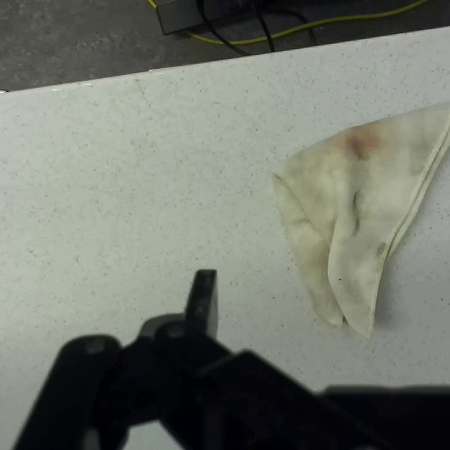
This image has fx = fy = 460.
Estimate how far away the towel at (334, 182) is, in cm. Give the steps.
Physical size ≈ 14.5 cm
Edges: (286, 161), (412, 218)
Apparent size = √((412 − 286)² + (218 − 161)²) = 138 px
Depth = focal length × physical size ÷ apparent size = 460 × 14.5 ÷ 138 = 48.3 cm
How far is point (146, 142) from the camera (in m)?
0.472
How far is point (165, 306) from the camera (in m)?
0.515
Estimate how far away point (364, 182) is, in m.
0.464
